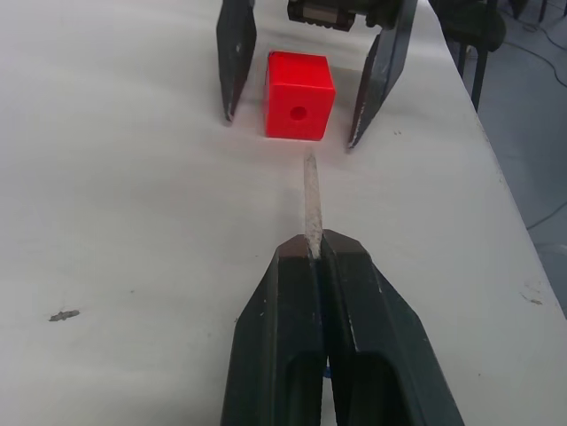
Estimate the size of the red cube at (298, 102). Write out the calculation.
True span ≈ 3.9 cm
Edges: (295, 137), (303, 54)
Span in pixels = √((303 - 295)² + (137 - 54)²) = 83 px
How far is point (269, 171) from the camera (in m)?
0.145
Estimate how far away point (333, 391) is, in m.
0.066
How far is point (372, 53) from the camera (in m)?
0.154
